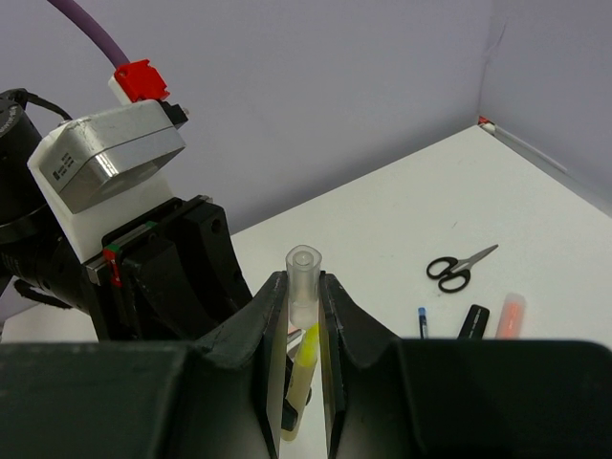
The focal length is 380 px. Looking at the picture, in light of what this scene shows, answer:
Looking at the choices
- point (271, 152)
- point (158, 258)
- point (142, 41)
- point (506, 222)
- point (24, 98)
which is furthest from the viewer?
point (271, 152)

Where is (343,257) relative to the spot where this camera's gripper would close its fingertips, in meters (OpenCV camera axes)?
(0.067, 0.028, 0.465)

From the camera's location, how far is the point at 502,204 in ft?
2.001

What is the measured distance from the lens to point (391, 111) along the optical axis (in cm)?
69.4

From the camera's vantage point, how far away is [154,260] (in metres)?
0.166

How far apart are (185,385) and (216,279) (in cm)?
16.6

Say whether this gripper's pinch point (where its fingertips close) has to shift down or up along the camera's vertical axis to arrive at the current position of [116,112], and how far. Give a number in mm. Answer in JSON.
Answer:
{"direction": "up", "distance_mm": 64}

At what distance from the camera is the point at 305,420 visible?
1.516 ft

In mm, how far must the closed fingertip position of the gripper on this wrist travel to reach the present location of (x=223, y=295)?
70

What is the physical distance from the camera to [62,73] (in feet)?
1.536

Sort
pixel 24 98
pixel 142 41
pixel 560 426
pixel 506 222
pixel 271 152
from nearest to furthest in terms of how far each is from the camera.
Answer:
pixel 560 426 < pixel 24 98 < pixel 142 41 < pixel 506 222 < pixel 271 152

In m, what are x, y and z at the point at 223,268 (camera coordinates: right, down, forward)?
(-0.043, 0.022, 0.204)

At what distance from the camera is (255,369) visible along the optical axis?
6.1 cm

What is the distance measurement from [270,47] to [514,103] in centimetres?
45.7

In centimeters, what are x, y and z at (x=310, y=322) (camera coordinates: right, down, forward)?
(0.3, 4.0, 15.9)

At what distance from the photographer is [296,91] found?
600 mm

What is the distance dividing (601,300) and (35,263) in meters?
0.599

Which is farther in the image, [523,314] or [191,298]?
[523,314]

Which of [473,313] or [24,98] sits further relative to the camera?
[473,313]

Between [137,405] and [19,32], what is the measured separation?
1.834ft

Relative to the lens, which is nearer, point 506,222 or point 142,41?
point 142,41

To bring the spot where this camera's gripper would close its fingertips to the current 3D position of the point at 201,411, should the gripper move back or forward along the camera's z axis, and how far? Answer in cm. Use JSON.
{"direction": "back", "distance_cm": 10.6}

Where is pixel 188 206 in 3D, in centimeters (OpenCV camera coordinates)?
(-6.1, -1.2, 20.0)

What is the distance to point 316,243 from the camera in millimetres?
648

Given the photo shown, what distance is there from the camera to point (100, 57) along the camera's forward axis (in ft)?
1.550

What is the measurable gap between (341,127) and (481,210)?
0.277 metres

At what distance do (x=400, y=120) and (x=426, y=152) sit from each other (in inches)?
3.30
